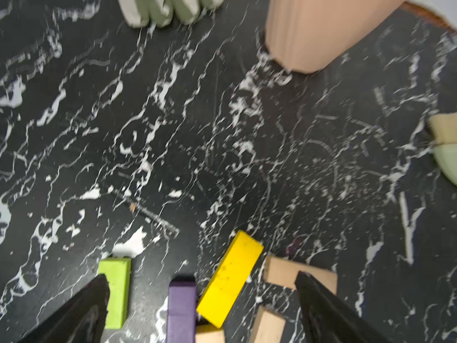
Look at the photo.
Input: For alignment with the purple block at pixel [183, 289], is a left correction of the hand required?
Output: yes
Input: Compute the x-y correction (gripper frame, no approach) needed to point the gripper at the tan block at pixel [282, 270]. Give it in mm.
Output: 83 mm to the right, then 94 mm down
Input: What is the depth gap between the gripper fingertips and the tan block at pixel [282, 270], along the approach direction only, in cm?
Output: 8.1 cm
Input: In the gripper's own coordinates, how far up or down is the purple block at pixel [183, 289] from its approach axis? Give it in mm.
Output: 104 mm down
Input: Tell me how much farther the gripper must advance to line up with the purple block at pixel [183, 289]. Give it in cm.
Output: 6.7 cm
